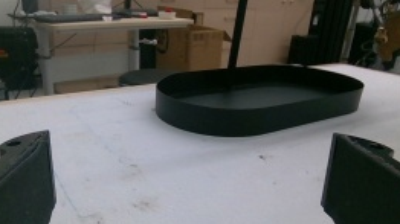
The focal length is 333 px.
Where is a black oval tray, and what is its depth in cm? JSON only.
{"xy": [260, 98], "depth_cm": 47.9}
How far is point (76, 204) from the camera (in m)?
0.23
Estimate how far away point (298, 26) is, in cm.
313.6
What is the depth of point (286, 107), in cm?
35.2
